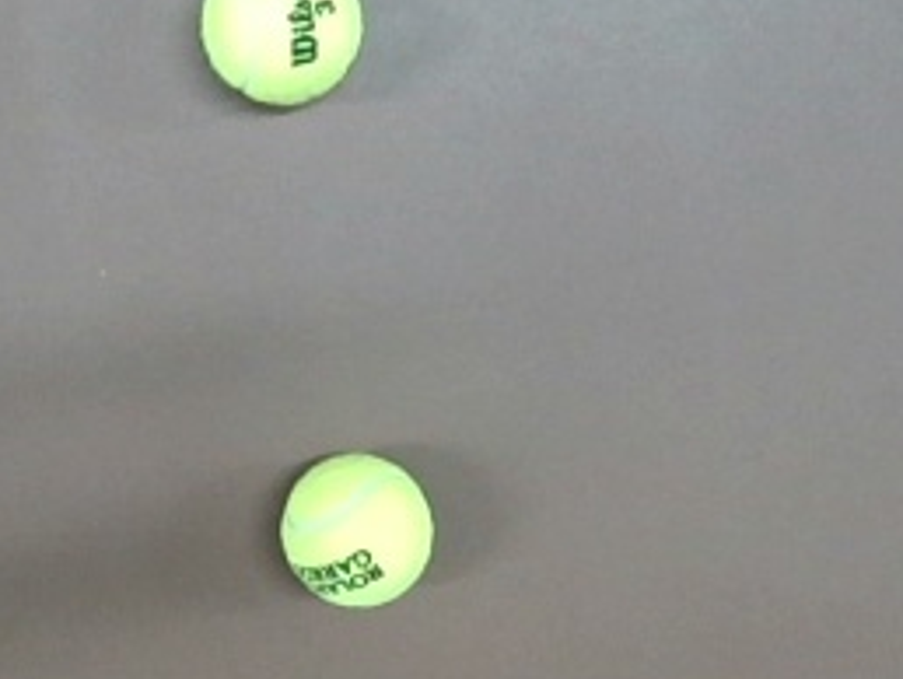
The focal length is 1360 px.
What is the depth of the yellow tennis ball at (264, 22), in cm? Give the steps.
True span: about 6.7 cm
Edge pixels: (201, 22), (362, 22)
Span in pixels = 362 - 201 = 161 px
Distance from the camera = focal length * true span / span in pixels = 1360 * 6.7 / 161 = 56.6 cm
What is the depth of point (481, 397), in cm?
64.0
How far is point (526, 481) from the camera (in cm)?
64.7
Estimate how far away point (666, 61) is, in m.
0.615
